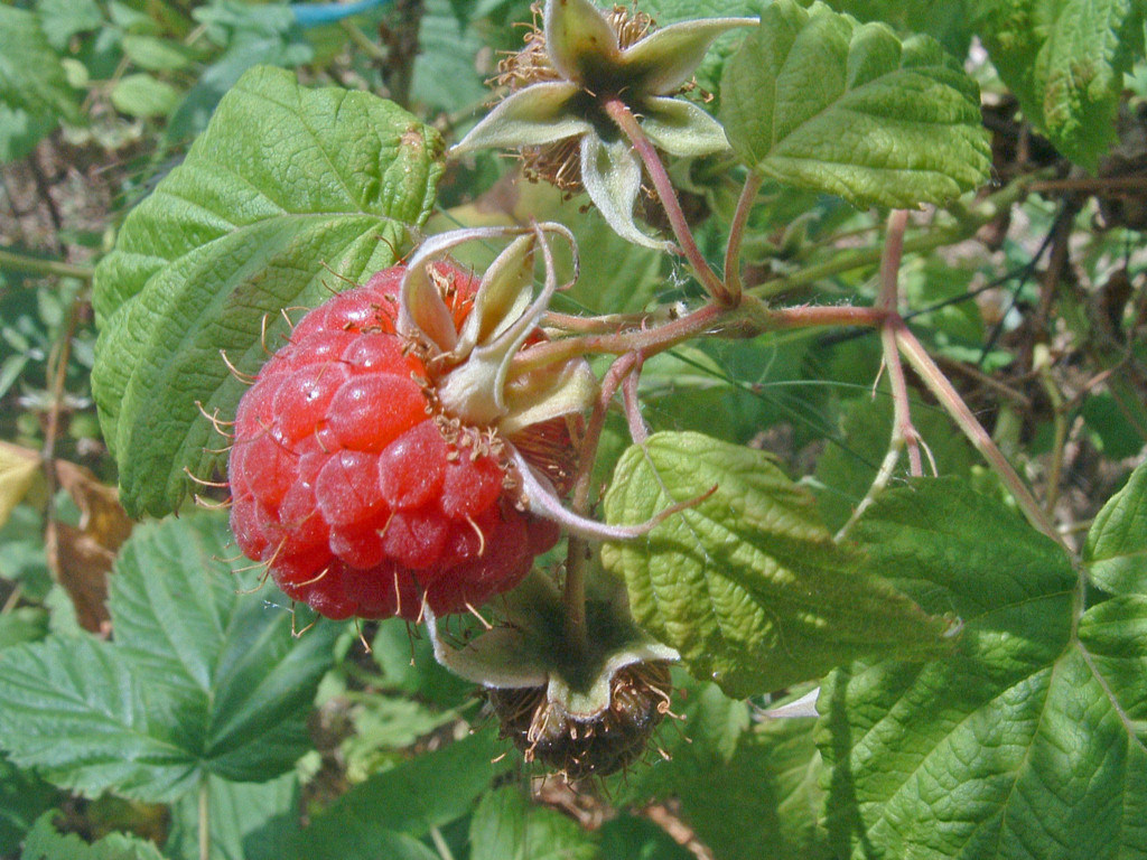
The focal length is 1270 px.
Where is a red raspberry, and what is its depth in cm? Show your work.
Location: (376, 470)
Edge pixels: (300, 323), (451, 611)
Size in pixels = sqrt((451 - 300)**2 + (611 - 323)**2) = 325 px
True size ~ 1.8 cm
Depth = focal length * true size / size in pixels = 1270 * 1.8 / 325 = 7.0 cm
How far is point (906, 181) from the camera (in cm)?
7.8
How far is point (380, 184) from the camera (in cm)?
8.8
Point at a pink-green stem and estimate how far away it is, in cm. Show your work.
Location: (583, 502)
Edge pixels: (567, 641), (619, 356)
Size in pixels = sqrt((619 - 567)**2 + (641 - 356)**2) = 290 px
True size ~ 1.7 cm
Depth = focal length * true size / size in pixels = 1270 * 1.7 / 290 = 7.4 cm
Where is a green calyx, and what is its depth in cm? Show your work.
Location: (552, 648)
Edge pixels: (435, 648), (671, 648)
Size in pixels = 671 - 435 = 236 px
True size ~ 1.4 cm
Depth = focal length * true size / size in pixels = 1270 * 1.4 / 236 = 7.5 cm
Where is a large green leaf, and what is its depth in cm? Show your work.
Location: (243, 259)
Edge pixels: (109, 445), (367, 94)
Size in pixels = sqrt((367 - 109)**2 + (445 - 94)**2) = 436 px
True size ~ 3.0 cm
Depth = focal length * true size / size in pixels = 1270 * 3.0 / 436 = 8.7 cm
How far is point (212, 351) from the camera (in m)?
0.085
